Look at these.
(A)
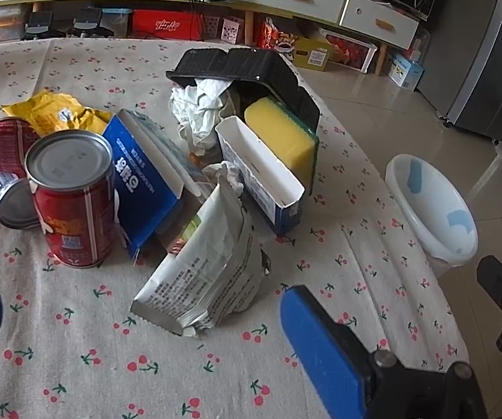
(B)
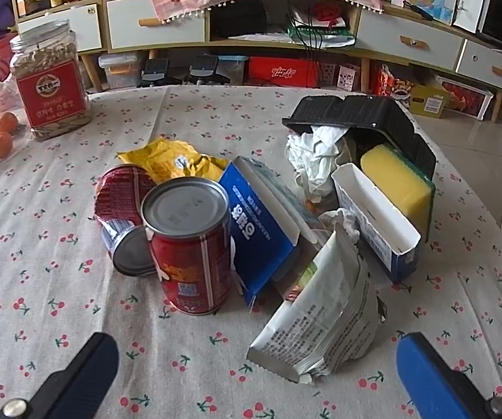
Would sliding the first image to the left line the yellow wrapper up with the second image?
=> no
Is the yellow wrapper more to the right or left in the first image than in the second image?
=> left
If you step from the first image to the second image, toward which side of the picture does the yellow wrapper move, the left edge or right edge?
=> right edge
